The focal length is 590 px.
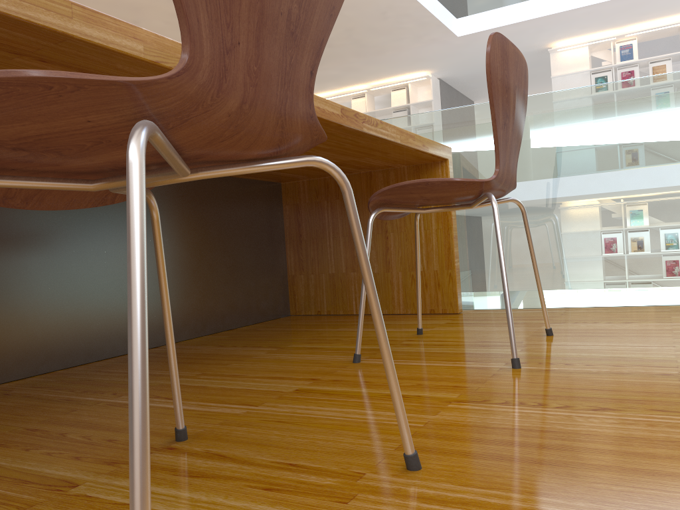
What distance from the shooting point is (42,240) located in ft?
4.92

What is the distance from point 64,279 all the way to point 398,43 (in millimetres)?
6509

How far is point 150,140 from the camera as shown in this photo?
0.44 meters

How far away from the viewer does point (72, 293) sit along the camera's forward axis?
1.57 meters

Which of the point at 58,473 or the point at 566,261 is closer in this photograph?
the point at 58,473

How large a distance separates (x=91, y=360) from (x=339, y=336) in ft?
2.30

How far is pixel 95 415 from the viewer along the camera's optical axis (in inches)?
40.7

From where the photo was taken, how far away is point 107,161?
1.76 ft

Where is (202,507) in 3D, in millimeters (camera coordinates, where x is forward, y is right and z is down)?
(619, -144, 265)

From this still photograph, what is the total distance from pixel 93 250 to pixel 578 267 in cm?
158

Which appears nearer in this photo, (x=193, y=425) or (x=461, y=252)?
(x=193, y=425)

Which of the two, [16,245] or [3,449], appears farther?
[16,245]

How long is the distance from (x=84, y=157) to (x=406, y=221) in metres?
1.76

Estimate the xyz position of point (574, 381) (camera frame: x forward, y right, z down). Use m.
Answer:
(1.04, 0.41, 0.22)

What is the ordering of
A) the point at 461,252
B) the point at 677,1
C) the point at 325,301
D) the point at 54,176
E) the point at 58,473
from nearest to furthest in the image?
the point at 54,176, the point at 58,473, the point at 461,252, the point at 325,301, the point at 677,1

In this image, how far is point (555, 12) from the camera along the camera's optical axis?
21.7 feet

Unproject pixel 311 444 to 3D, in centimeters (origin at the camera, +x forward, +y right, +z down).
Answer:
(80, -4, 26)

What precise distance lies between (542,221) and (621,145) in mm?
359

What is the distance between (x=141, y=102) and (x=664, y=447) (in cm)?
68

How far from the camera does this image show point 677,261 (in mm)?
1941

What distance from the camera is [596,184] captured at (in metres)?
2.03

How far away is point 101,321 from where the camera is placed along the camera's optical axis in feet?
5.38

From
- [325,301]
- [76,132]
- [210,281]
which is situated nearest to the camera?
[76,132]
